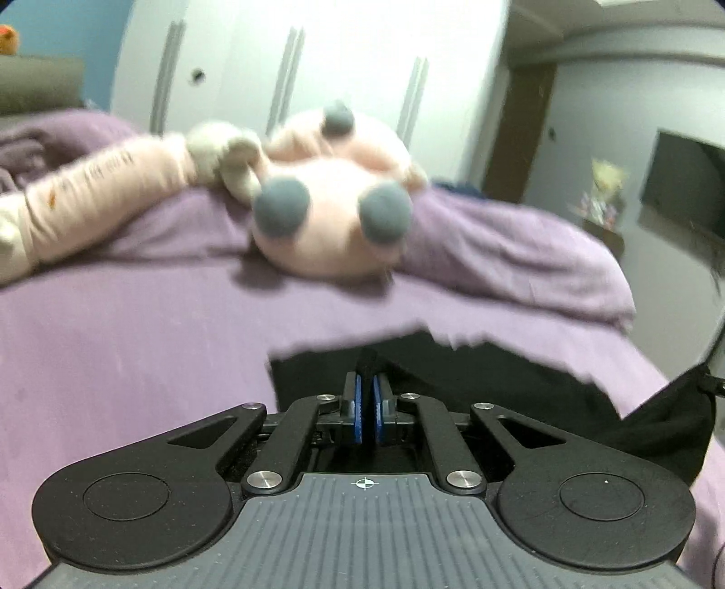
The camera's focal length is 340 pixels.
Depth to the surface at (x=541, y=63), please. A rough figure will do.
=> Approximately 254 centimetres.
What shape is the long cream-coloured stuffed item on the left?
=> It is long and roughly cylindrical, like a bolster.
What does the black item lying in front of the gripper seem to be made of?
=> Soft dark fabric
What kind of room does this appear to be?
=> It looks like a bedroom, with white wardrobe doors along the back.
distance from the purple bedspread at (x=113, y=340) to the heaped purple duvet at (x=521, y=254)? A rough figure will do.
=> Best guess: 73 centimetres.
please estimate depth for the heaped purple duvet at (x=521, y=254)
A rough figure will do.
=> That's 66 centimetres.
